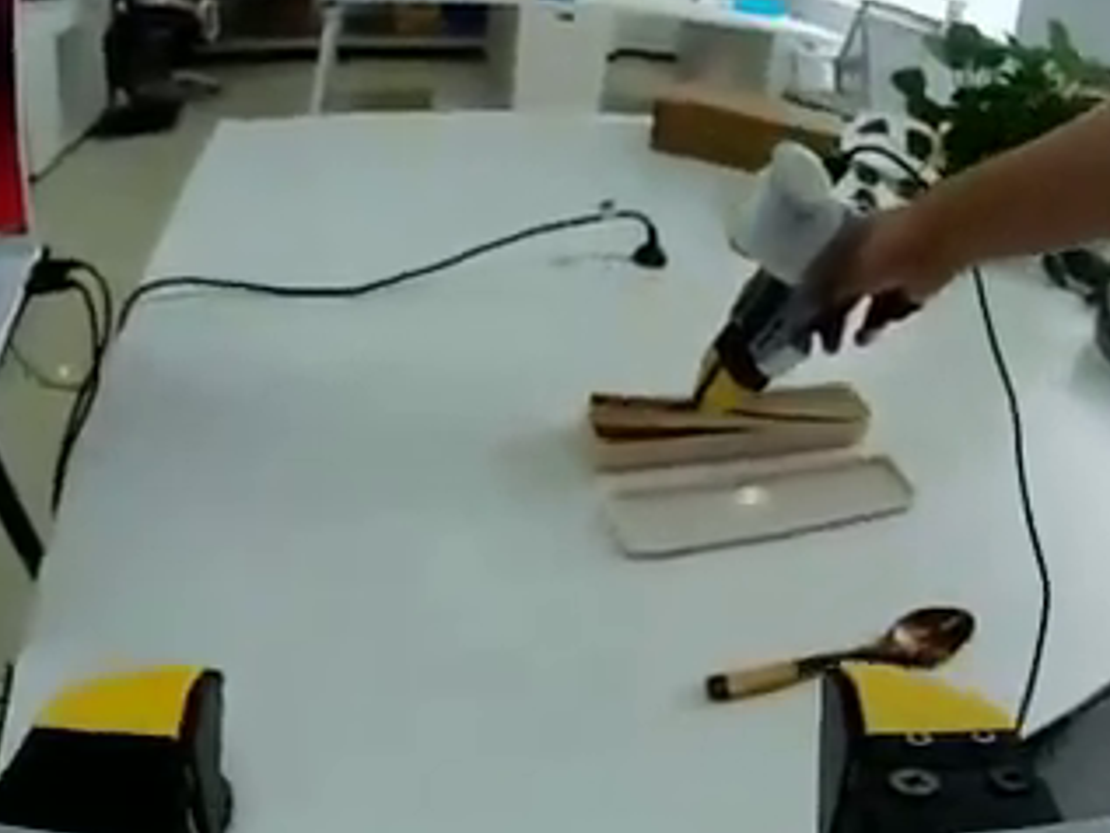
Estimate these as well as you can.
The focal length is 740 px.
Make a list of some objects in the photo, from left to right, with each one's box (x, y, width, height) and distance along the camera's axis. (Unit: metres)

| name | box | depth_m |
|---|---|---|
| cardboard box | [651, 84, 189, 88] | 1.100 |
| wooden spoon | [704, 606, 273, 98] | 0.386 |

